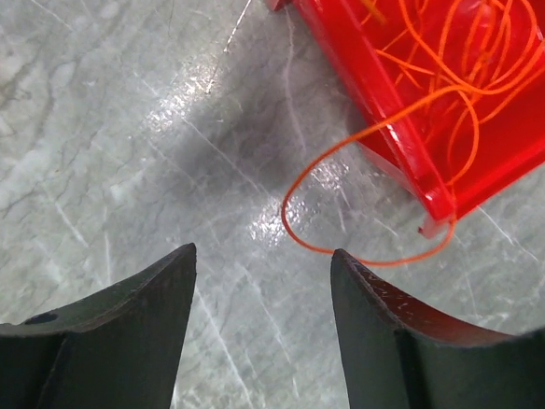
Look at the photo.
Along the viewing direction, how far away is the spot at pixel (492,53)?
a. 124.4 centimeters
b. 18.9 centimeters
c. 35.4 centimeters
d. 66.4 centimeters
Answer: b. 18.9 centimeters
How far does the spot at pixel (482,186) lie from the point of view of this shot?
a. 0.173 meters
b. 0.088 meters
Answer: a. 0.173 meters
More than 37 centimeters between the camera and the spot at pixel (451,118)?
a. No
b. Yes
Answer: a. No
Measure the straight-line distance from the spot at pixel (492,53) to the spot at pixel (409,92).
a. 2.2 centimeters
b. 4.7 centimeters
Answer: b. 4.7 centimeters
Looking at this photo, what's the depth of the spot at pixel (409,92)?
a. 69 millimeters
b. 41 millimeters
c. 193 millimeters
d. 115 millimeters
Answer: c. 193 millimeters
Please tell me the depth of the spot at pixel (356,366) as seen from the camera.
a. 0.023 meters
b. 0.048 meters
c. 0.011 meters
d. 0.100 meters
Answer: d. 0.100 meters
